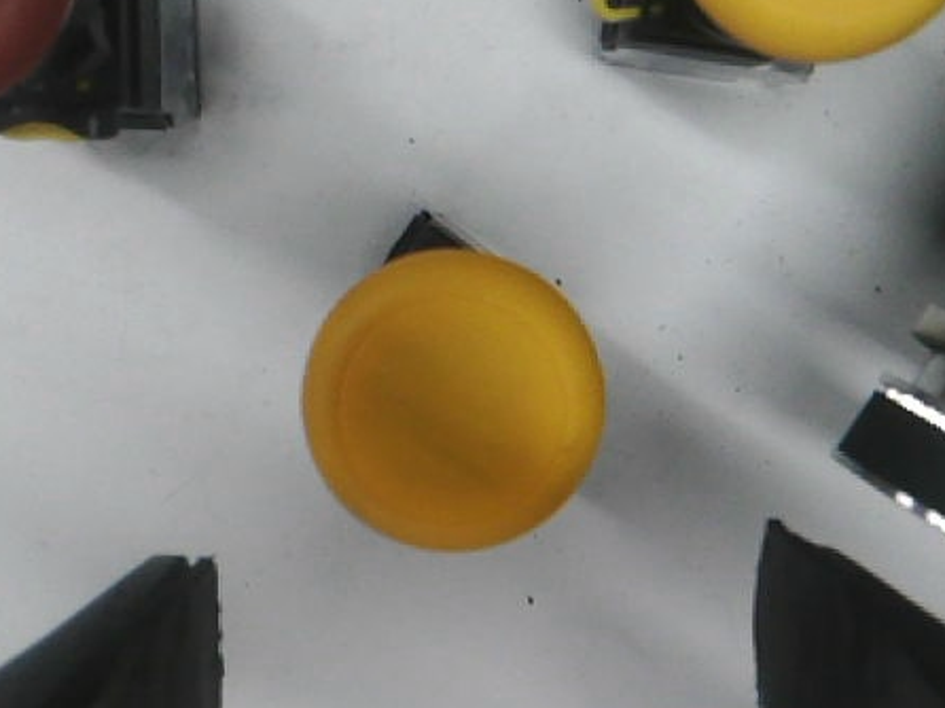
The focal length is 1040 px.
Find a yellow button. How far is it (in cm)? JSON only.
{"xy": [452, 378], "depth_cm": 12.8}
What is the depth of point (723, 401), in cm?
20.5
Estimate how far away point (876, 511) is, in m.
0.209
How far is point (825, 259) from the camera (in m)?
0.201
